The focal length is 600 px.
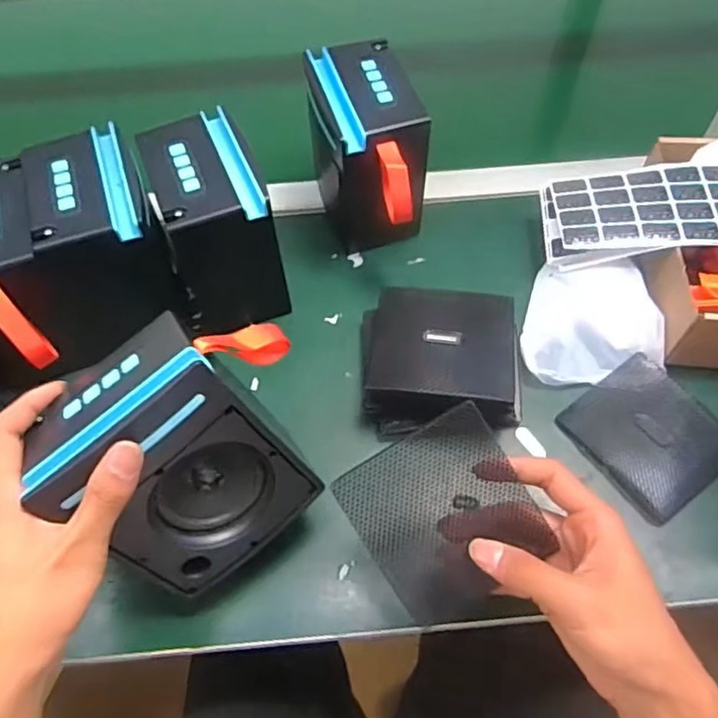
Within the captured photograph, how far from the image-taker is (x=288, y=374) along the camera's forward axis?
528 millimetres

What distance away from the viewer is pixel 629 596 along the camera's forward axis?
32.8 centimetres

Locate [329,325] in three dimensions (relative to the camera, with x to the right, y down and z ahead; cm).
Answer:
(-2.7, -3.0, 54.7)

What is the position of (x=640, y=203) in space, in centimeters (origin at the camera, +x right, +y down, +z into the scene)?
(23.9, -13.2, 51.2)

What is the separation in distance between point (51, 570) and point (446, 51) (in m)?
1.008

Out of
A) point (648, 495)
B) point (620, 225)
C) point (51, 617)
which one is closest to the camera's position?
point (51, 617)

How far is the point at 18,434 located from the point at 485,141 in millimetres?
1001

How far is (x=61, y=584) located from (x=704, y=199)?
1.792 feet

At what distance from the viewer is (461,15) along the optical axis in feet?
3.231

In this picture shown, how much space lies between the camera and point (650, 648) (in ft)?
1.040

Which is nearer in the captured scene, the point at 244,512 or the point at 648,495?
the point at 244,512

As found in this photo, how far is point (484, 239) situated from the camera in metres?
0.580

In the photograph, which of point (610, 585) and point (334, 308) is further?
point (334, 308)

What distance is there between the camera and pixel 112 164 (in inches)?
18.48

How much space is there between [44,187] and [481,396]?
0.360 metres

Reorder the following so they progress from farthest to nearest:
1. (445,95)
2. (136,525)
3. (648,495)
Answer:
(445,95) > (648,495) > (136,525)

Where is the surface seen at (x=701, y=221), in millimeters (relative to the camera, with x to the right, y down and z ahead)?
(282, -114, 497)

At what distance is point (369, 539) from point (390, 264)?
0.295 meters

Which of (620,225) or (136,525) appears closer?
(136,525)

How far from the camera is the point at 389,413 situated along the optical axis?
479 millimetres

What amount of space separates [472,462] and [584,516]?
71mm

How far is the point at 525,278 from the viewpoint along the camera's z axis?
1.798 feet

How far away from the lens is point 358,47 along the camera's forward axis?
51.9 centimetres
